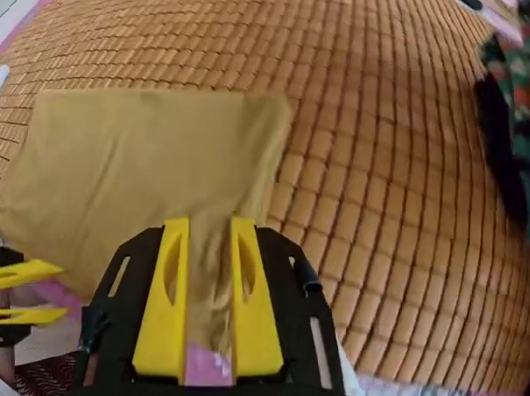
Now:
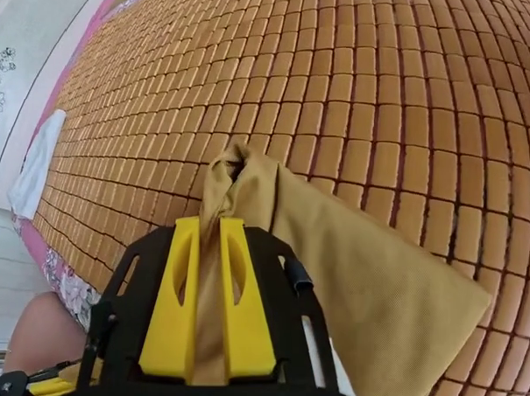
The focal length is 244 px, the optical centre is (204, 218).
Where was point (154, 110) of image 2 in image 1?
[92, 77]
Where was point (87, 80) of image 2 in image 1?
[36, 43]
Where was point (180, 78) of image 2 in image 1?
[118, 55]
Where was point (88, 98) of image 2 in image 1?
[35, 59]
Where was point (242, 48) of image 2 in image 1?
[170, 42]
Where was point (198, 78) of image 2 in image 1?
[132, 58]
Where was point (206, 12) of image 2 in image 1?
[154, 7]
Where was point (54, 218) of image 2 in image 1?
out of view
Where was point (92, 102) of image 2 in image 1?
[38, 63]
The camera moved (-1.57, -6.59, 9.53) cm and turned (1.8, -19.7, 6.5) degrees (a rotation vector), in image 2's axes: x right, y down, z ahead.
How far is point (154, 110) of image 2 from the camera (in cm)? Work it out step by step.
Same point in image 1: (92, 77)
Lens distortion: too large to triangulate
Depth by eye ≈ 34.6 cm
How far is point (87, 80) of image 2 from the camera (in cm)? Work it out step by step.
Same point in image 1: (36, 43)
Lens distortion: too large to triangulate
Depth by eye ≈ 61.8 cm
